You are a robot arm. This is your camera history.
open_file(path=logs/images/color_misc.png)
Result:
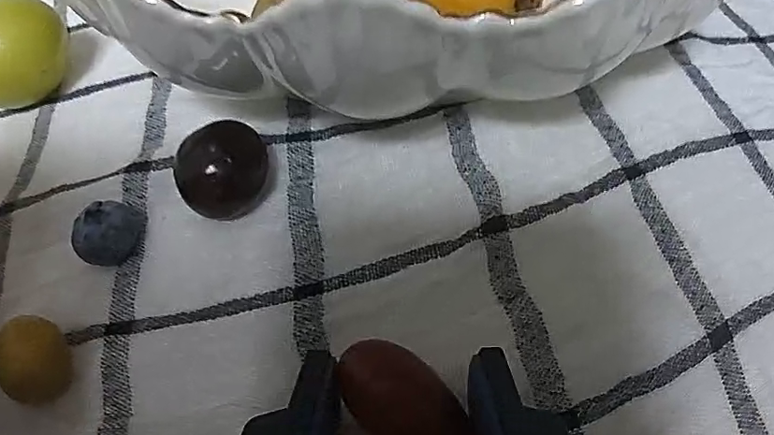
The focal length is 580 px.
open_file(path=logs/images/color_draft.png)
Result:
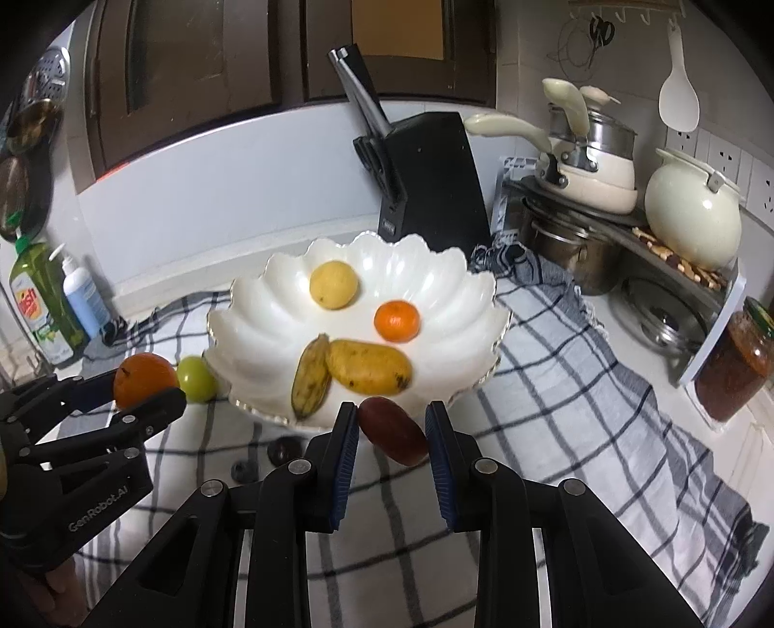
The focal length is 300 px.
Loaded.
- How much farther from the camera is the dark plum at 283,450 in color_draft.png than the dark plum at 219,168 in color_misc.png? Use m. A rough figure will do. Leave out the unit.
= 0.05
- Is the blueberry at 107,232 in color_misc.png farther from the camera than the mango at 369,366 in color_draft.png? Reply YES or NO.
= NO.
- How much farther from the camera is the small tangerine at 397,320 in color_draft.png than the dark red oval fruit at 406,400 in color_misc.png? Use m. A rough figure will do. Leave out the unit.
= 0.18
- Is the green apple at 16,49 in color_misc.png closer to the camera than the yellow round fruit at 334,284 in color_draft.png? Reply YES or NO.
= YES.
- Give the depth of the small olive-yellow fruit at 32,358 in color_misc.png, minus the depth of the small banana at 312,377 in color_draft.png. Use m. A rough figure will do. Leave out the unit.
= -0.12
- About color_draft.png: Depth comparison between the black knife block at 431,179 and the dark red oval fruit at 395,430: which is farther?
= black knife block
